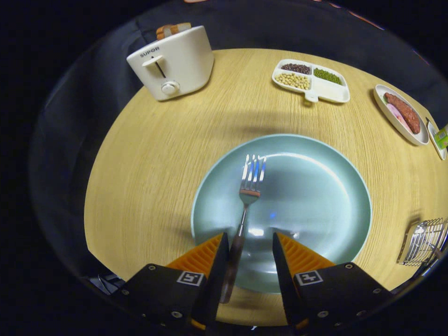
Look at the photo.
How far is the dark handle near <235, 254> from me, looking through this camera?
It's 13 cm away.
Guess how far the round pale-blue ceramic plate near <322, 196> is from the lens.
Roughly 15 cm from the viewpoint.
Along the viewing direction, how far away is the spot at <137, 179>?
That's 23 cm.
camera to the spot at <286, 199> longer than camera to the spot at <216, 140>? True or false?
False.
What's the range from the camera to the spot at <265, 140>?
I'd estimate 17 cm.
Say how much deeper the spot at <255, 78> sits than the spot at <281, 140>.
Looks like 10 cm.
What's the camera depth reading for the spot at <374, 134>?
Its depth is about 16 cm.
Could you tell me how far apart the round pale-blue ceramic plate near <322, 196> and the dark handle near <235, 254> really are?
Close to 13 cm.
